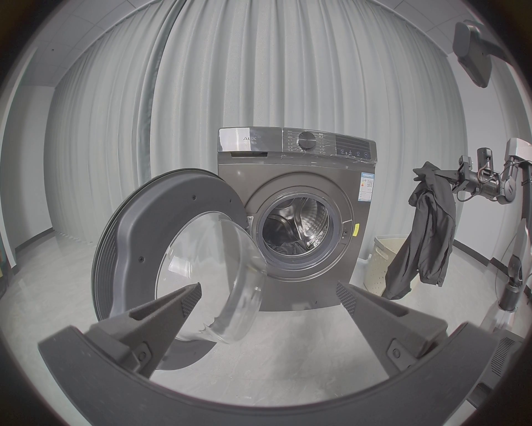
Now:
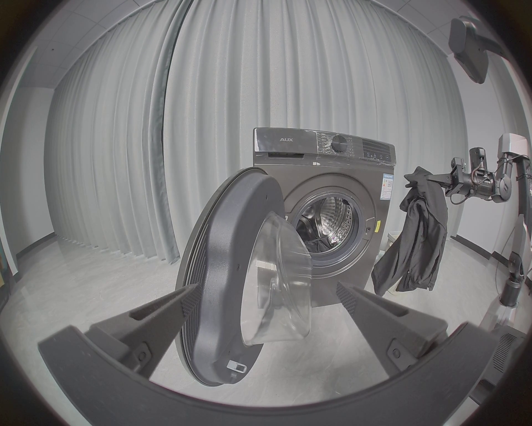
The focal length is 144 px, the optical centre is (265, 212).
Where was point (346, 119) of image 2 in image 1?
[332, 118]
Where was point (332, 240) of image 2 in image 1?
[310, 243]
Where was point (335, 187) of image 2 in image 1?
[304, 186]
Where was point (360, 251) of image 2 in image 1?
[336, 256]
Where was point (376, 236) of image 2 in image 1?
[355, 240]
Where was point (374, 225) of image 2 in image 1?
[352, 228]
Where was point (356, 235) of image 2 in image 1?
[331, 239]
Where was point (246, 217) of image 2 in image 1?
[152, 215]
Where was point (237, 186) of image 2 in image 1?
[153, 187]
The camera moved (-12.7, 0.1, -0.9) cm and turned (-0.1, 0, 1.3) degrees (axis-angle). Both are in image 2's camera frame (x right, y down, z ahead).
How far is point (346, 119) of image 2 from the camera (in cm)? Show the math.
In image 1: (332, 118)
Lens distortion: too large to triangulate
Depth ≈ 79.2 cm
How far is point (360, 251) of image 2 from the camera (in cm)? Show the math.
In image 1: (336, 256)
Lens distortion: too large to triangulate
Depth ≈ 58.3 cm
